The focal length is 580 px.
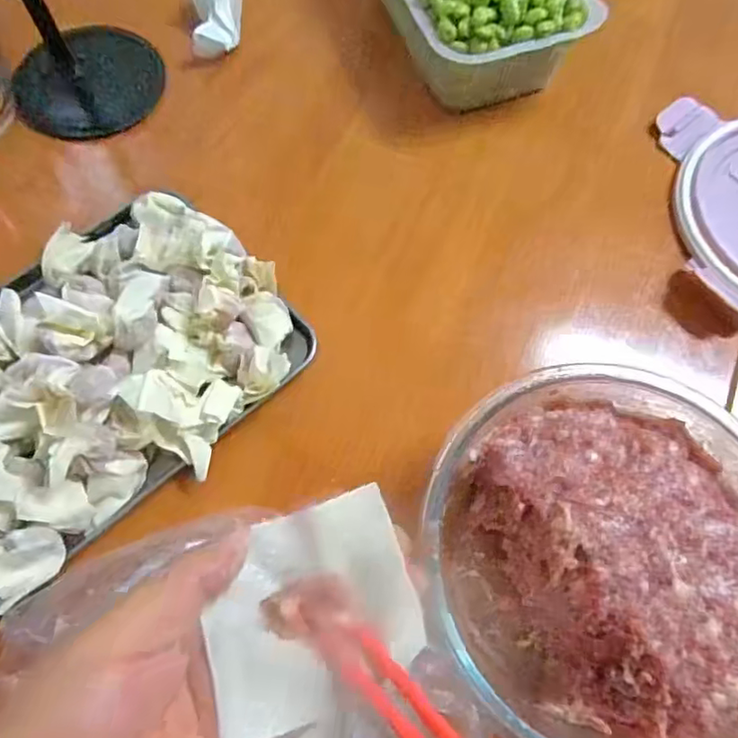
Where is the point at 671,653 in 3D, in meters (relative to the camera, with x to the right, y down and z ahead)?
(0.123, 0.116, 0.231)

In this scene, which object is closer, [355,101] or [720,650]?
[720,650]

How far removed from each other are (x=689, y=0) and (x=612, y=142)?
15.1cm

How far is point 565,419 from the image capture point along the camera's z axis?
0.27 meters

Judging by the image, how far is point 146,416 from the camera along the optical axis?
11.32 inches

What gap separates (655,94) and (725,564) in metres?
0.33

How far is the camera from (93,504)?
290 millimetres

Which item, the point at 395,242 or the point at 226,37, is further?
the point at 226,37

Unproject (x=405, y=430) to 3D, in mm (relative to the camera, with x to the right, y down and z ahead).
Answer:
(21, 34, 326)

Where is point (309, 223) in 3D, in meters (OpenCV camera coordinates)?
(-0.038, -0.092, 0.373)

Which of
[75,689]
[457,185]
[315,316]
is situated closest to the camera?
[75,689]

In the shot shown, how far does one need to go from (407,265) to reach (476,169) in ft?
0.29

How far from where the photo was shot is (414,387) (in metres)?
0.34

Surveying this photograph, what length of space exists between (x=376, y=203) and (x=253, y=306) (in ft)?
0.36

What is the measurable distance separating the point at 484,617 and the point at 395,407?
0.12 m

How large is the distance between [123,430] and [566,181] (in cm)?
31.6

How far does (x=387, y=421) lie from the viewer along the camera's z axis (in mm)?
330

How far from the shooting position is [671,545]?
0.25 metres

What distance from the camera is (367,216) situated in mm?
376

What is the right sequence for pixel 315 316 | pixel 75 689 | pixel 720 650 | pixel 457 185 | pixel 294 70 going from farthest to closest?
1. pixel 294 70
2. pixel 457 185
3. pixel 315 316
4. pixel 720 650
5. pixel 75 689

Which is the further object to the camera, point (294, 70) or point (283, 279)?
point (294, 70)

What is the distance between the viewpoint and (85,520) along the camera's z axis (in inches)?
11.31

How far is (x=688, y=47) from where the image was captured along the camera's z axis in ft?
1.41
